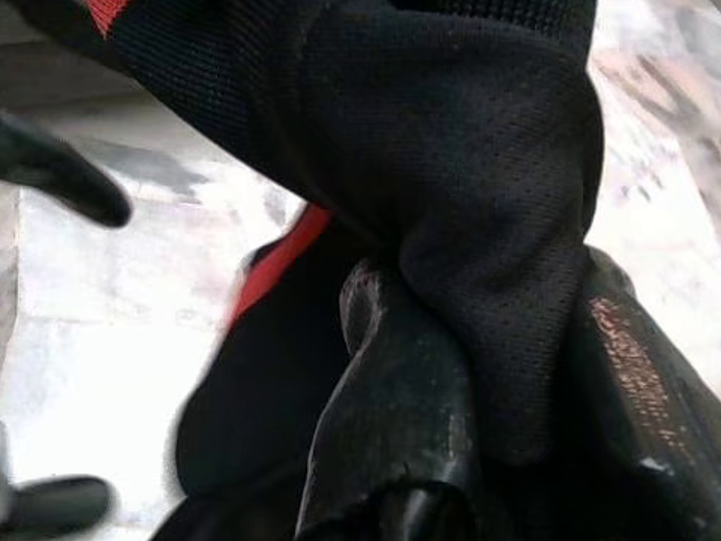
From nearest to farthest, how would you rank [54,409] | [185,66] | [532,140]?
1. [532,140]
2. [185,66]
3. [54,409]

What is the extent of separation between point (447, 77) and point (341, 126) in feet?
0.04

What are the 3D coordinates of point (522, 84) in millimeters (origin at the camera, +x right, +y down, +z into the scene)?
(16, -18, 60)

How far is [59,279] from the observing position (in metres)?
0.90

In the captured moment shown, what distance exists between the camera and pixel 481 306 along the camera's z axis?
2.36 inches

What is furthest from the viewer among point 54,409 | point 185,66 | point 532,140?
point 54,409

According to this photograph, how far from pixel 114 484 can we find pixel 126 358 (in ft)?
0.56

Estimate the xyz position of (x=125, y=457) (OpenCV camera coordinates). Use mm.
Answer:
(-303, 242, 802)

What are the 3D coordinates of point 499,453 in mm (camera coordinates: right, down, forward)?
(14, 19, 62)

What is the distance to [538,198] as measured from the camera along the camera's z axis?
0.06m

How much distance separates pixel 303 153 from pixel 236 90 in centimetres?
1.3

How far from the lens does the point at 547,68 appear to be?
6.0 centimetres

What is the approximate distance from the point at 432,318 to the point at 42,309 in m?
0.93

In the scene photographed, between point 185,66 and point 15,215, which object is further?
point 15,215

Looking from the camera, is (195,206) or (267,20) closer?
(267,20)

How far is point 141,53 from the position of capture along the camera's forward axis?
0.279 ft

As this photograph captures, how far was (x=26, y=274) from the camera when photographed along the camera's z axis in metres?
0.89

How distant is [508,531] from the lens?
0.06 meters

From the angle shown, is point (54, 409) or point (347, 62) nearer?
point (347, 62)

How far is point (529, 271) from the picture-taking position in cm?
6.1

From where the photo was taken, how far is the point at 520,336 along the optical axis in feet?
0.20

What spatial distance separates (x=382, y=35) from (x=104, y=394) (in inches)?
34.21
